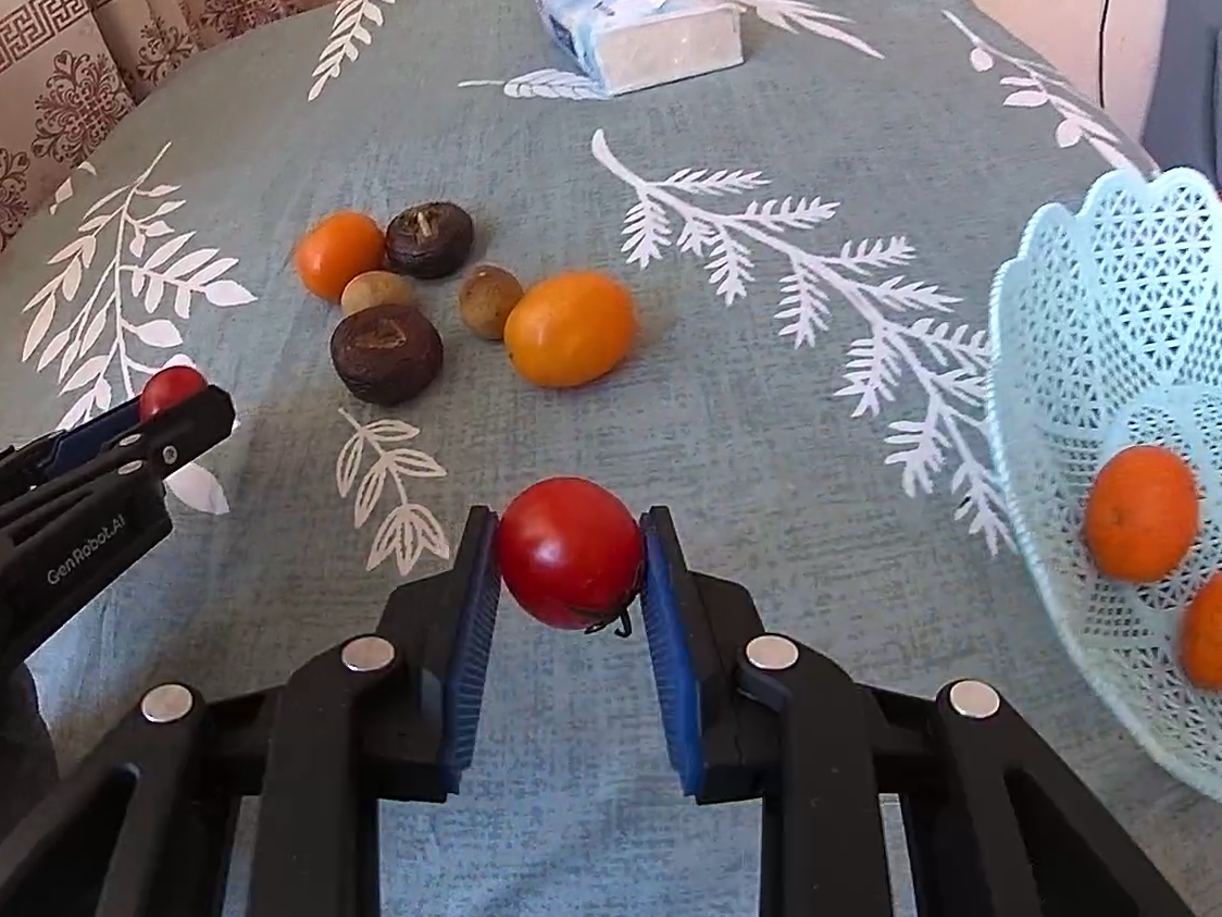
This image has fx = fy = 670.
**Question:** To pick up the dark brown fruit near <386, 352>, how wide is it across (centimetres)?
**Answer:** 3.9

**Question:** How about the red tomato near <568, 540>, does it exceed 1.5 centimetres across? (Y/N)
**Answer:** Y

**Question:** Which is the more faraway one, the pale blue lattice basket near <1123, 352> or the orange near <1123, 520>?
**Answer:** pale blue lattice basket

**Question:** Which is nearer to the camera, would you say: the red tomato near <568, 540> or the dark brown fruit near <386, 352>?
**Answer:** red tomato

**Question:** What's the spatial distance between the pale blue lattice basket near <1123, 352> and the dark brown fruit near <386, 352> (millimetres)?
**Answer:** 269

